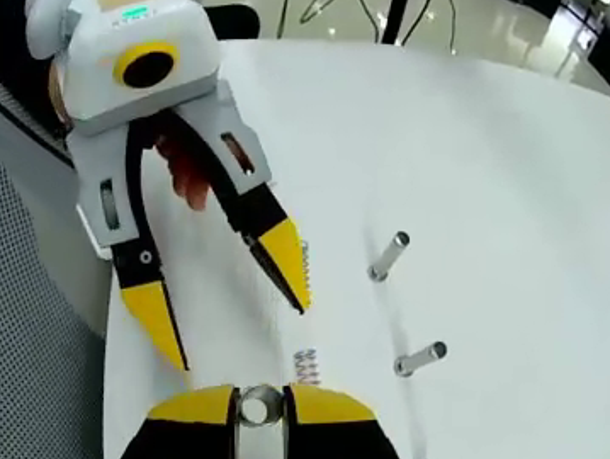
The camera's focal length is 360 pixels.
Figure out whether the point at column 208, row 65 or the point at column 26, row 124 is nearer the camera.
the point at column 208, row 65

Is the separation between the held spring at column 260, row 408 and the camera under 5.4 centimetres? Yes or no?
no

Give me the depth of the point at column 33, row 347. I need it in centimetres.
18.8 centimetres

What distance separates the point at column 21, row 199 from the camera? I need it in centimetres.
19.7 centimetres

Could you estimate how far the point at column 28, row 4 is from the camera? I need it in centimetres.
9.8 centimetres

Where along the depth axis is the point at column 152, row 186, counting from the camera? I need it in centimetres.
31.6 centimetres

